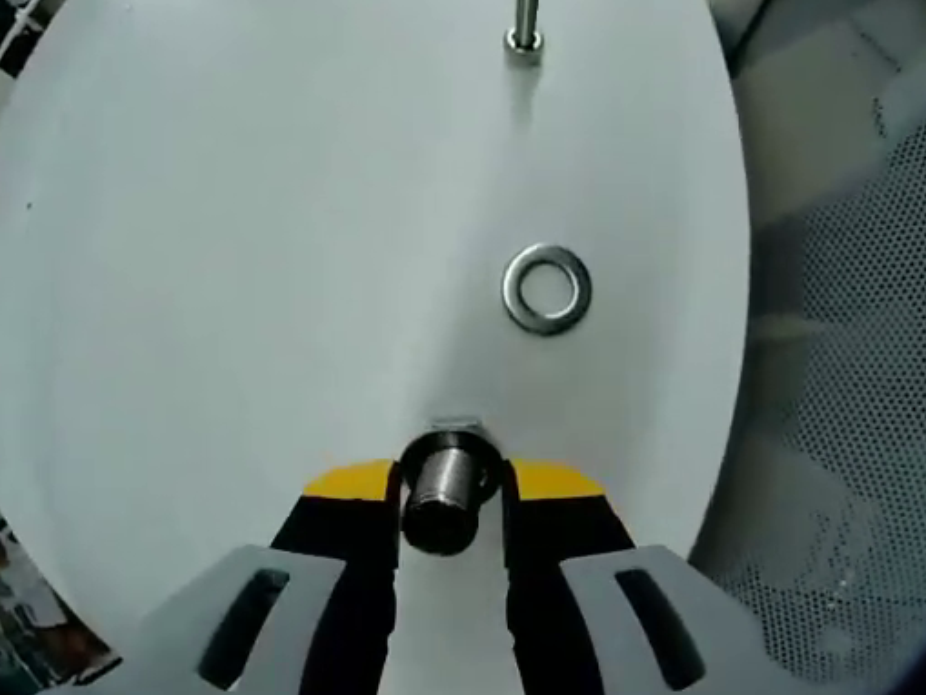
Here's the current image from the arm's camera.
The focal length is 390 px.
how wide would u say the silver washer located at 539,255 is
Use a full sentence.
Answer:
The silver washer located at 539,255 measures 0.038 metres across.
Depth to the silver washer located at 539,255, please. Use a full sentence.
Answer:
The depth of the silver washer located at 539,255 is 0.159 metres.
